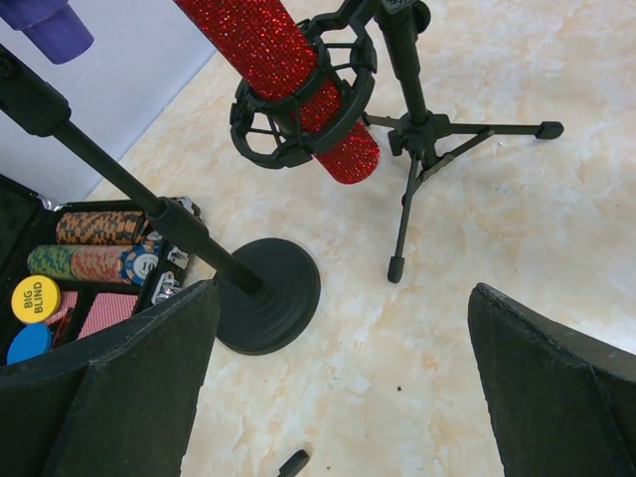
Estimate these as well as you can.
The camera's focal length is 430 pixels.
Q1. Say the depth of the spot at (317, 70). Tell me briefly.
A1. Relative to the camera, the spot at (317, 70) sits at a depth of 22.6 cm.

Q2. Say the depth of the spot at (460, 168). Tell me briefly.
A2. Relative to the camera, the spot at (460, 168) sits at a depth of 38.6 cm.

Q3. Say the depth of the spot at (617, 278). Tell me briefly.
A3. Relative to the camera, the spot at (617, 278) sits at a depth of 29.2 cm.

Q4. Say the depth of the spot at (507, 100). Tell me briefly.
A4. Relative to the camera, the spot at (507, 100) sits at a depth of 40.4 cm.

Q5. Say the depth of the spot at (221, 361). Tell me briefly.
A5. Relative to the camera, the spot at (221, 361) sits at a depth of 38.2 cm.

